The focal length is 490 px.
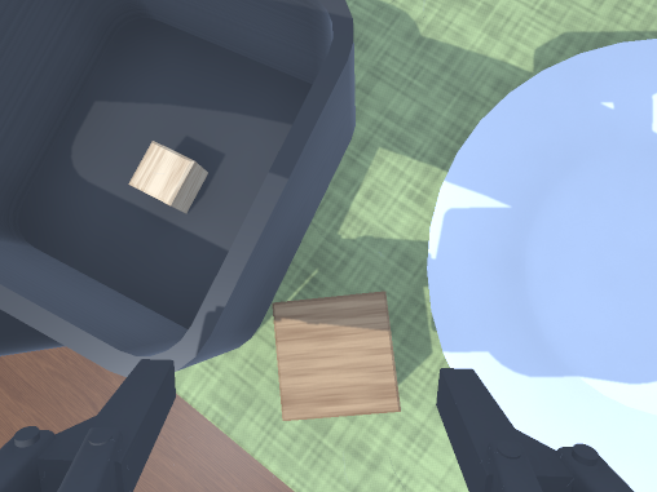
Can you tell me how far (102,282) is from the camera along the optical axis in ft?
0.795

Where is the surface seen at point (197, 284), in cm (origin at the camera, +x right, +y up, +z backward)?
(-6.5, -1.9, -23.9)

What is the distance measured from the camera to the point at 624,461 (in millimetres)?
212

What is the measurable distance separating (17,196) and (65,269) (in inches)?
1.96

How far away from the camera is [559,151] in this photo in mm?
231

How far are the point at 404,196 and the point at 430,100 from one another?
0.168 ft

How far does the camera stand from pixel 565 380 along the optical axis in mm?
222

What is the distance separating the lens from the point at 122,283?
24.2 cm

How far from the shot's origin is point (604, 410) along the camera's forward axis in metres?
0.220

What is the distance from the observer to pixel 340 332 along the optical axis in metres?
0.191

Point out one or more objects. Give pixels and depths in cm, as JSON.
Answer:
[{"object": "bin", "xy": [79, 109], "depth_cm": 25.4}, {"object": "plate", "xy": [625, 273], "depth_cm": 22.7}, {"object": "cube", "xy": [335, 357], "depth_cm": 19.1}]

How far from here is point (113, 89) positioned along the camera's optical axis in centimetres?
25.4

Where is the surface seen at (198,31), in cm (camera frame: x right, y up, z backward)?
(-6.8, 11.1, -24.7)
